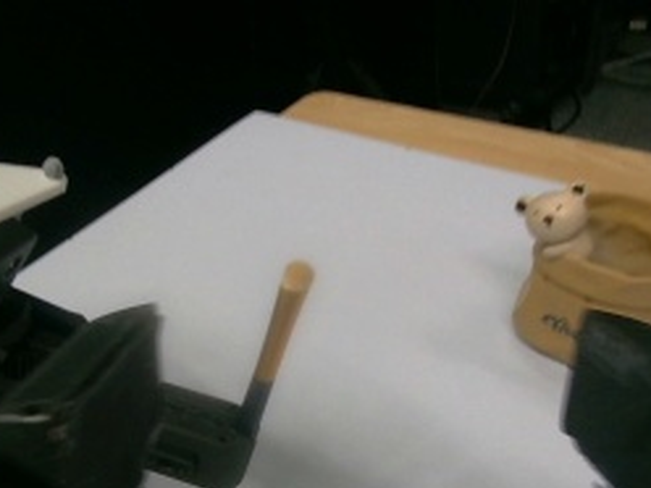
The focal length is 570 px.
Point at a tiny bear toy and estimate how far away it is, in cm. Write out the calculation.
Location: (555, 211)
Endpoints: (550, 192), (557, 255)
Apparent size = √((557 - 550)² + (255 - 192)²) = 63 px
Actual size ≈ 3.0 cm
Depth = focal length × actual size / apparent size = 570 × 3.0 / 63 = 27.1 cm
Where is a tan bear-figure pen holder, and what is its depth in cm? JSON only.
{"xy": [620, 247], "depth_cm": 31.5}
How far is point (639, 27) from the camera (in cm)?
190.5
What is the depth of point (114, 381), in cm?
7.4
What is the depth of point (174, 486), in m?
0.32
